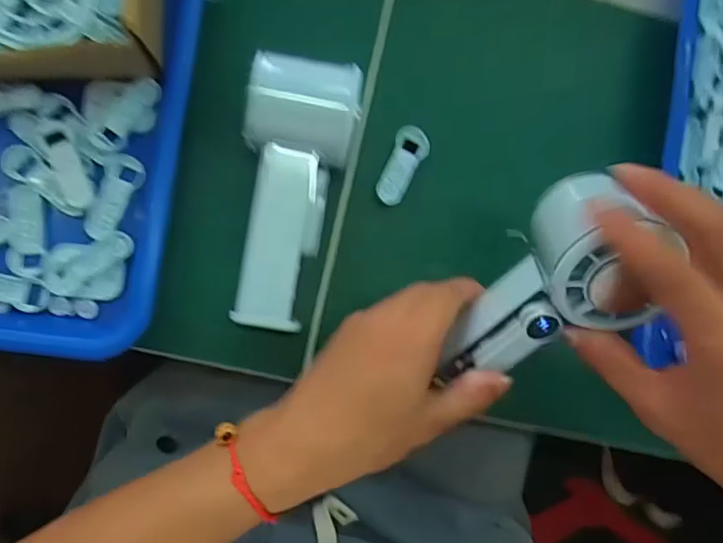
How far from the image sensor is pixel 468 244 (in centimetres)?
43.3

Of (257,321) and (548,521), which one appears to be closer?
(257,321)

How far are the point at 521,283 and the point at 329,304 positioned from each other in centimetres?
11.9

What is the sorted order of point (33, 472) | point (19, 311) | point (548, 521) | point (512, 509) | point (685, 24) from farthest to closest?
point (548, 521) → point (33, 472) → point (512, 509) → point (685, 24) → point (19, 311)

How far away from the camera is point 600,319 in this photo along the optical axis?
25.7 centimetres

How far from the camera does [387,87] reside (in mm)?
413

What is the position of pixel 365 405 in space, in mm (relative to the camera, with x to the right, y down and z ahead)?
(2, 62, 256)

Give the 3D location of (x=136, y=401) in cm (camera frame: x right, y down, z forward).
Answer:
(-18.7, 10.8, 45.9)

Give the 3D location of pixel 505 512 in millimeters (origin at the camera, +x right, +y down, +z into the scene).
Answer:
(112, 187, 429)

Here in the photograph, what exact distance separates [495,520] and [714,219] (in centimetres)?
30.2

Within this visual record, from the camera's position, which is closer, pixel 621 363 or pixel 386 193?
pixel 621 363

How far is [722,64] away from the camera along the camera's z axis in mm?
368

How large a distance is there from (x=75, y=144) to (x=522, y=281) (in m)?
0.256

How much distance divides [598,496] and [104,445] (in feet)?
3.166

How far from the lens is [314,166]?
31.1 centimetres

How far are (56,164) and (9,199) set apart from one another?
3.3cm

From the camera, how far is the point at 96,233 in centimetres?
31.2

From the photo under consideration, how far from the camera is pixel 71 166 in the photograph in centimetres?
30.6

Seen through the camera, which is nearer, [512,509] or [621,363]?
[621,363]

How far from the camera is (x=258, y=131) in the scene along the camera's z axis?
0.297 metres

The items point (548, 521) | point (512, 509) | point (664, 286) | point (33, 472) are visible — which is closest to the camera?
point (664, 286)

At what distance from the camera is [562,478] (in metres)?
1.115

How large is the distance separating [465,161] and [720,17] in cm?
19.2
